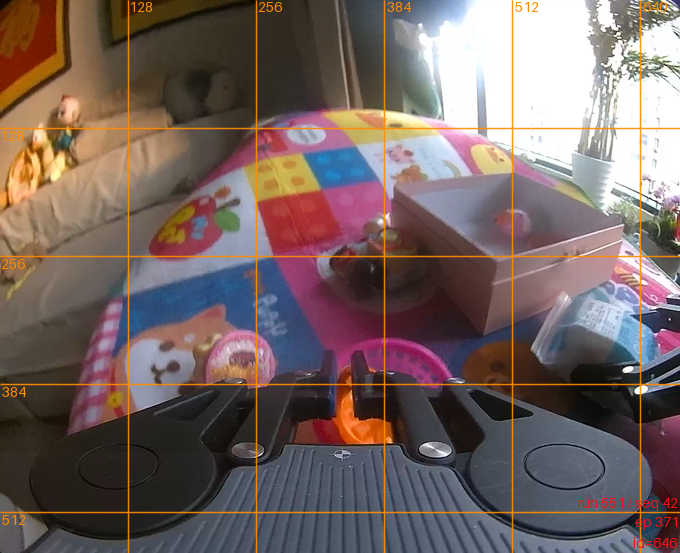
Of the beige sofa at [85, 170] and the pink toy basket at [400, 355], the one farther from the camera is the beige sofa.
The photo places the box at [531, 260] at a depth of 20.9 cm.
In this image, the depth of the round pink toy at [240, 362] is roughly 19.7 cm.
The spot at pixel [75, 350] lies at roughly 61.7 cm from the camera.
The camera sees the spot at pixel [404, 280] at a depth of 29.9 cm.
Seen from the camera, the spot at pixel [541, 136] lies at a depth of 196.7 cm.
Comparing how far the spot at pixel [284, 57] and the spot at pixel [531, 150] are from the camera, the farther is the spot at pixel [531, 150].
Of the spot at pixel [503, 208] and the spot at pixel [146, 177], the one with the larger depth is the spot at pixel [146, 177].
